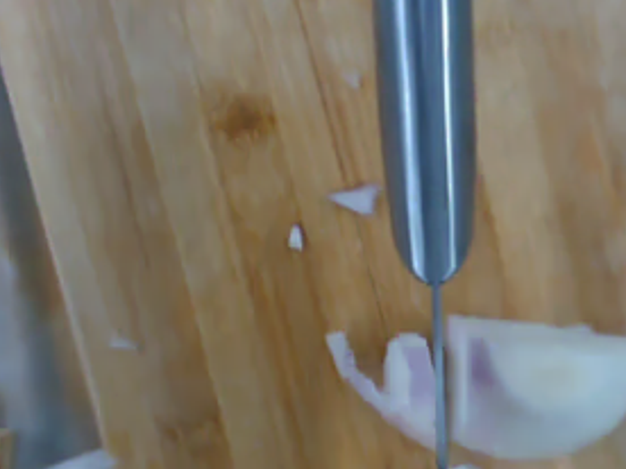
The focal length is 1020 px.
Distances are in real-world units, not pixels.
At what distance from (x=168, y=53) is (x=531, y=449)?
0.170 metres

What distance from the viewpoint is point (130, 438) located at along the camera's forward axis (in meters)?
0.343

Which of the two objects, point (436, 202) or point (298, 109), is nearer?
point (436, 202)

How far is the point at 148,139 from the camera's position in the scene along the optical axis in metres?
0.335

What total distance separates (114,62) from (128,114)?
0.66 inches

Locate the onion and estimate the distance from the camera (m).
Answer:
[547, 386], 0.311 m

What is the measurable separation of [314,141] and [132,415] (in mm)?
106

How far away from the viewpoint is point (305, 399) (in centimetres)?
33.6

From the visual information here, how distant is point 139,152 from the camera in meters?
0.336

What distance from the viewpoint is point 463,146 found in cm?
16.0

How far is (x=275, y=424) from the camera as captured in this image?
337mm

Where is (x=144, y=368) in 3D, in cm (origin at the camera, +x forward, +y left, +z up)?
(34.1, 5.4, -4.3)

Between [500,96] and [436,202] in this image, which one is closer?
[436,202]

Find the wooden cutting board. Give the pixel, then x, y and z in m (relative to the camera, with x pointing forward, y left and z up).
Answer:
(173, 152), at (0.334, 0.044, 0.026)

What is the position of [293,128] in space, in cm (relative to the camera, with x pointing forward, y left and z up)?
(33.0, 0.6, 3.4)

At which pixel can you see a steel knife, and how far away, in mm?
(420, 39), 154 mm

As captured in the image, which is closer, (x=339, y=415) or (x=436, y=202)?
(x=436, y=202)

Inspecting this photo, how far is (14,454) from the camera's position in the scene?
0.365m

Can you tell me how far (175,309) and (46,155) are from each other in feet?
0.207

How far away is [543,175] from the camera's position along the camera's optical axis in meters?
0.323
